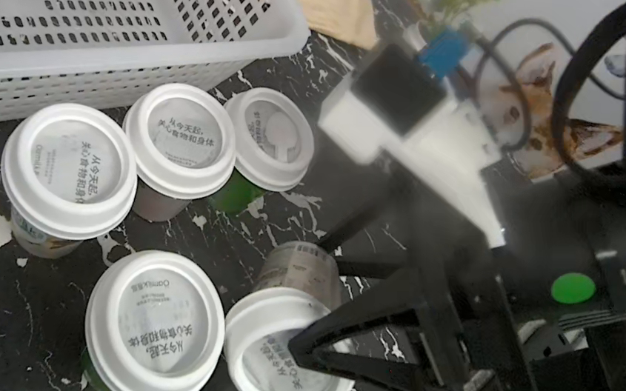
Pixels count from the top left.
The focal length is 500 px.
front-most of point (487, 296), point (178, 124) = point (487, 296)
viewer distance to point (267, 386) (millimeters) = 289
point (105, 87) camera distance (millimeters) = 298
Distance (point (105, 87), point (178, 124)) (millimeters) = 53
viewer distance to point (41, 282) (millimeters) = 272
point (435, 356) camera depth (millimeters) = 241
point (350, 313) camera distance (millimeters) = 267
